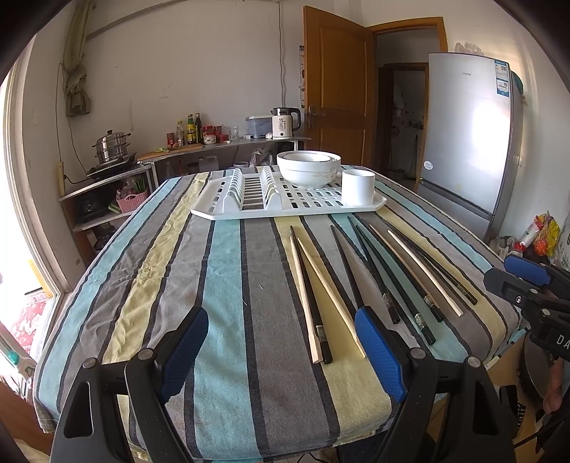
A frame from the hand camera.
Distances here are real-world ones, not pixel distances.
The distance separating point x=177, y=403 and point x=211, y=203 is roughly 38.1 centimeters.
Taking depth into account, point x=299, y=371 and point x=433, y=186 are 118.8 centimeters apart.
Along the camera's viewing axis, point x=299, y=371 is 15.4 centimeters out.
